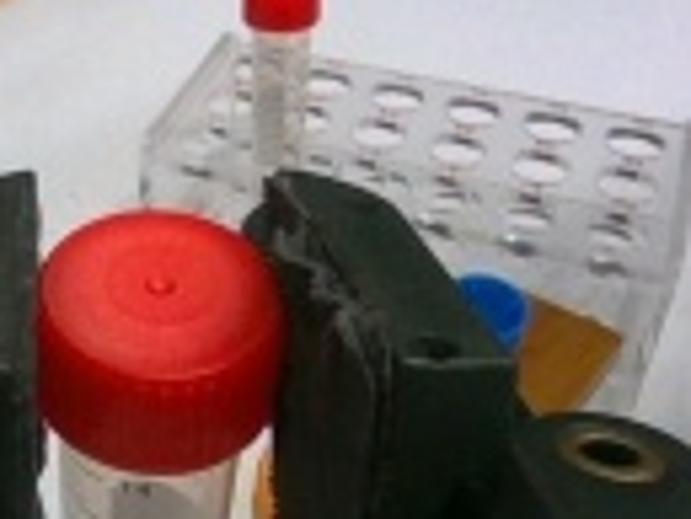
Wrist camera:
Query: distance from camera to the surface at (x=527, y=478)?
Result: Roughly 7.3 cm.
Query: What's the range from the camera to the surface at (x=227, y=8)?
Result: Roughly 58.6 cm.
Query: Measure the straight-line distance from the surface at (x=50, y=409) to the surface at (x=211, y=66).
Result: Roughly 31.5 cm.
